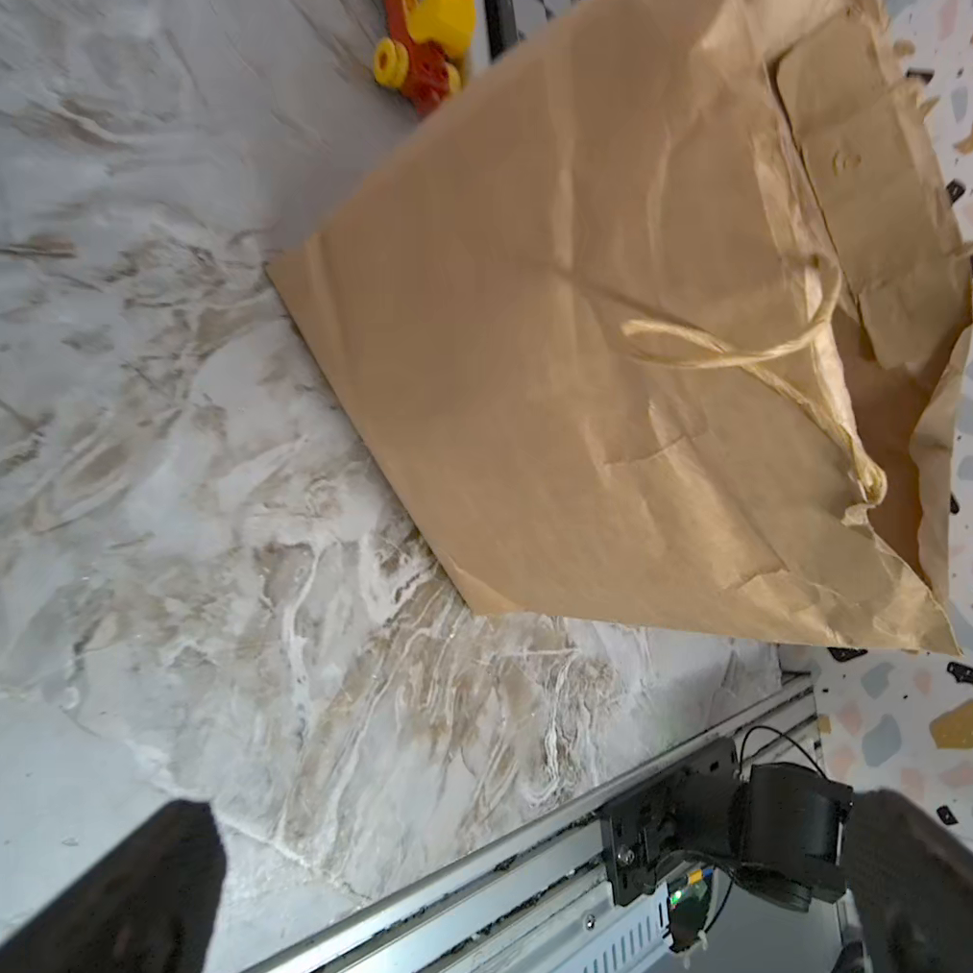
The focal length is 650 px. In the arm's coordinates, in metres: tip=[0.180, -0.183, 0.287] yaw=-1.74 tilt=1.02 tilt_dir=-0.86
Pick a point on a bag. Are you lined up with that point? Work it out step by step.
Bag: at (627, 304)
Going straight down, the gripper lands at: (77, 705)
Offset right in the image ≈ 0.100 m
Offset up in the image ≈ 0.134 m
Image right, in the arm's axes = (cos(yaw), sin(yaw)) = (cos(-1.74), sin(-1.74)) = (-0.168, -0.986)
Image up, in the arm's axes = (-sin(yaw), cos(yaw)) = (0.986, -0.168)
Move = offset right × image right + offset up × image up = 0.100 × (-0.168, -0.986) + 0.134 × (0.986, -0.168) = (0.115, -0.121) m
Goal = tip + move = (0.180, -0.183) + (0.115, -0.121) = (0.295, -0.304) m
Length of the move = √(0.115² + (-0.121)²) = 0.167 m
Lined up (within 0.02 m)? 0.167 ≥ 0.02, so no
